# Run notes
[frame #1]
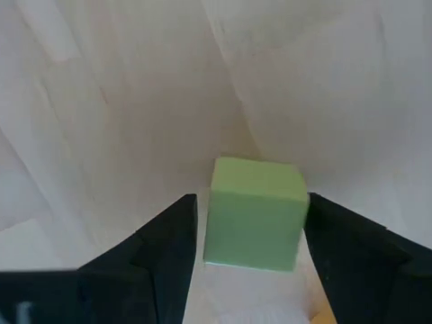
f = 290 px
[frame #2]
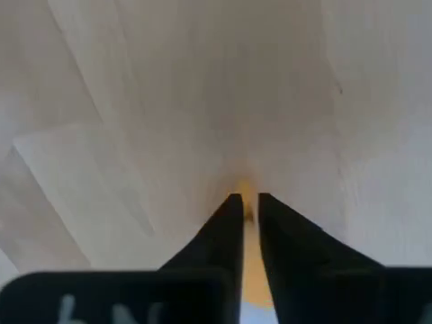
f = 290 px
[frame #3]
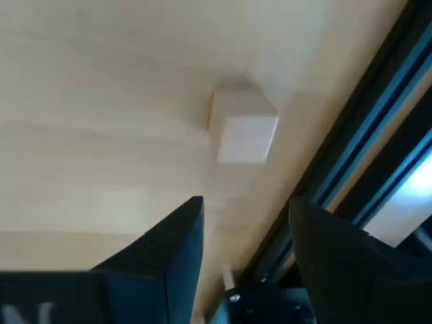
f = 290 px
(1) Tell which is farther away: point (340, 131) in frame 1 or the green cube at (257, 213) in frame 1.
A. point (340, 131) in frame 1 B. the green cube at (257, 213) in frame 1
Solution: A.
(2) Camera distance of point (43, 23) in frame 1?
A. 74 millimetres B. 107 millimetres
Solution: B.
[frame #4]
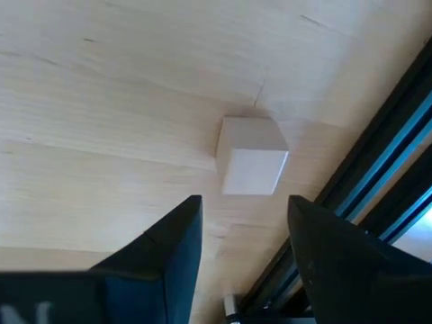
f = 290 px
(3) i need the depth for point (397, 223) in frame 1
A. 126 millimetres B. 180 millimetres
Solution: A.
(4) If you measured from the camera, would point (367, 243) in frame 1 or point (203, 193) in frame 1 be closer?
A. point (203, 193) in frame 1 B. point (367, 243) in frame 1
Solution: B.
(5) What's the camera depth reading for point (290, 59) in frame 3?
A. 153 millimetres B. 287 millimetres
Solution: A.
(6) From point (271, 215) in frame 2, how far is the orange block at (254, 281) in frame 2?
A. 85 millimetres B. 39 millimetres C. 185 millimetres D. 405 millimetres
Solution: A.
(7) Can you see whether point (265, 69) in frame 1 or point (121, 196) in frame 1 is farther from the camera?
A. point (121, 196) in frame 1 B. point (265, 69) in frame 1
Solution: A.
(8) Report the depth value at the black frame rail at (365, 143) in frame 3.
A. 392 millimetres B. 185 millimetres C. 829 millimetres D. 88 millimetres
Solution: B.
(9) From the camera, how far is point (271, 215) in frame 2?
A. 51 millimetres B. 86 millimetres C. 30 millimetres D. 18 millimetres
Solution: B.
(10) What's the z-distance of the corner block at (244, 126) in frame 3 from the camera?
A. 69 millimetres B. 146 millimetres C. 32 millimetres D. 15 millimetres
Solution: B.
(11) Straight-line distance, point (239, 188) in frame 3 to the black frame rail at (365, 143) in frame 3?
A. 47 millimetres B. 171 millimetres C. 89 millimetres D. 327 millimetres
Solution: C.
